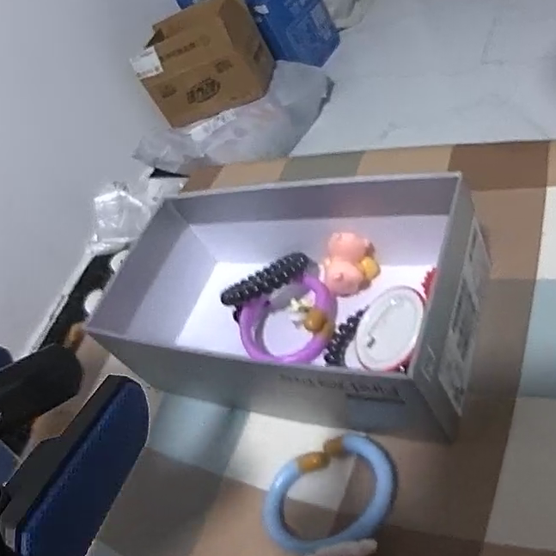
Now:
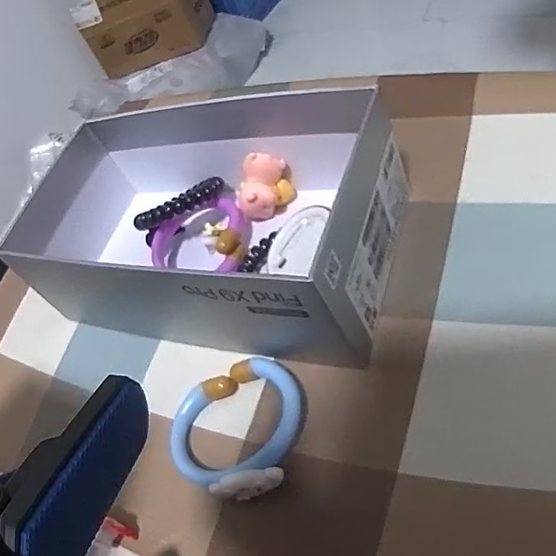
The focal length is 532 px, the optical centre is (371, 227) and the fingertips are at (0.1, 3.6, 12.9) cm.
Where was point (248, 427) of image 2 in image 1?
[340, 499]
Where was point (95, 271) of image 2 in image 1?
[188, 356]
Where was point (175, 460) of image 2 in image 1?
[269, 528]
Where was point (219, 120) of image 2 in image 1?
[303, 200]
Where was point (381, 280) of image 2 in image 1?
[468, 360]
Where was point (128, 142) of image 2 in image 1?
[210, 217]
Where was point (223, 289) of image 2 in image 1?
[322, 379]
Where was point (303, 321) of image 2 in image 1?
[399, 407]
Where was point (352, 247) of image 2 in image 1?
[444, 336]
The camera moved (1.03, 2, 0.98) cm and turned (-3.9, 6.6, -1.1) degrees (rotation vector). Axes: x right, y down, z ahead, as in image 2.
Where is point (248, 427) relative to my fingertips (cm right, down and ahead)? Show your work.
Same point in image 1: (340, 499)
Lens distortion: too large to triangulate
Estimated depth: about 19.5 cm
Right of the camera: about -4.8 cm
Down from the camera: about 7.9 cm
Offset = (right, down, depth) - fingertips = (-4.8, 7.9, 19.5) - (0.1, 3.6, 12.9) = (-4.9, 4.3, 6.6) cm
If I closed now, would that point be between the fingertips? no
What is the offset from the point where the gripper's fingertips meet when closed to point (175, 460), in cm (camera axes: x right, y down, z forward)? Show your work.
Same point in image 1: (269, 528)
Lens distortion: too large to triangulate
Estimated depth: about 18.4 cm
Right of the camera: about -7.7 cm
Down from the camera: about 9.1 cm
Offset = (right, down, depth) - fingertips = (-7.7, 9.1, 18.4) - (0.1, 3.6, 12.9) = (-7.8, 5.5, 5.5) cm
If I closed now, would that point be between the fingertips? no
